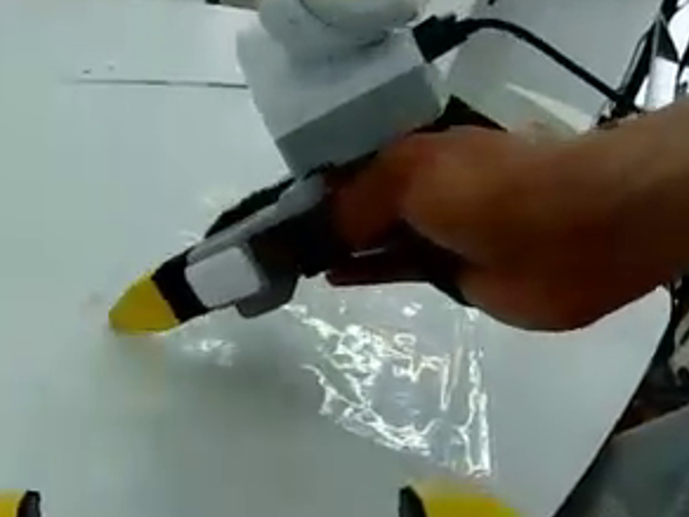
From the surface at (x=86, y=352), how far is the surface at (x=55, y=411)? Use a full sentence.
The surface at (x=86, y=352) and the surface at (x=55, y=411) are 0.040 meters apart.

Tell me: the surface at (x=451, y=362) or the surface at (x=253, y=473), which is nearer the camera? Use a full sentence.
Between the surface at (x=451, y=362) and the surface at (x=253, y=473), the one closer to the camera is the surface at (x=253, y=473).

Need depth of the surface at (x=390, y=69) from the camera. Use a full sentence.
The distance from the camera to the surface at (x=390, y=69) is 0.171 meters.

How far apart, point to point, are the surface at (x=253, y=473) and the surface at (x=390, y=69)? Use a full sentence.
As the crow flies, the surface at (x=253, y=473) to the surface at (x=390, y=69) is 0.180 meters.

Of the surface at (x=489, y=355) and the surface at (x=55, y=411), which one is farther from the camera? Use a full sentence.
Between the surface at (x=55, y=411) and the surface at (x=489, y=355), the more distant from the lens is the surface at (x=489, y=355).

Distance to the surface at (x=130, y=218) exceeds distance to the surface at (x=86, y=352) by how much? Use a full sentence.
The surface at (x=130, y=218) is farther from the camera than the surface at (x=86, y=352) by 0.100 meters.

